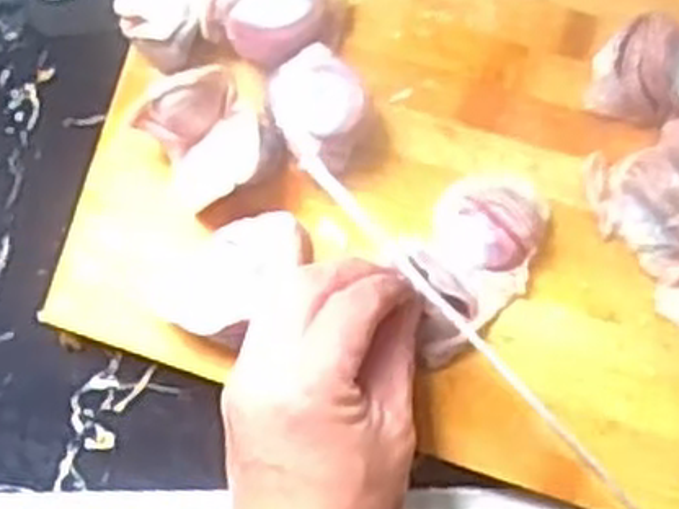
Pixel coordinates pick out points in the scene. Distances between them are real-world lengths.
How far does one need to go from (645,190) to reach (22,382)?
292 mm

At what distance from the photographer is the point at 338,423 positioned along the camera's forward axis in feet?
1.399

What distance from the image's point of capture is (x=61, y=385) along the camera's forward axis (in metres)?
0.543

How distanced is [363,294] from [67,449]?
0.594 ft

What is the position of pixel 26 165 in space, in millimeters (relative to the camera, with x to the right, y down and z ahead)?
(-145, -41, 543)

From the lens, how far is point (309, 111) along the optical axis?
0.479m

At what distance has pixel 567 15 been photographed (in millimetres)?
494

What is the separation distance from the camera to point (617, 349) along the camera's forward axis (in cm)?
49.1

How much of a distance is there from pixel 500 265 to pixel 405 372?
6.3 cm

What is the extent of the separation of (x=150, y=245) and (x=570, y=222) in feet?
0.587

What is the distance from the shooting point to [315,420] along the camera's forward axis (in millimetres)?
424

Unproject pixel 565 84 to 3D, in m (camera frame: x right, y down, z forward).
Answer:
(0.096, -0.073, 0.497)

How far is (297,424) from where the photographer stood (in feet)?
1.390

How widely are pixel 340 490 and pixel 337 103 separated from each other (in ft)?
0.510

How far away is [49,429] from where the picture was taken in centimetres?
54.5

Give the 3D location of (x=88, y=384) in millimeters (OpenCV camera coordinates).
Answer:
(-116, 60, 542)

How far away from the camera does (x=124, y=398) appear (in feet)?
1.778

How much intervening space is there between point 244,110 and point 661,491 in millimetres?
238
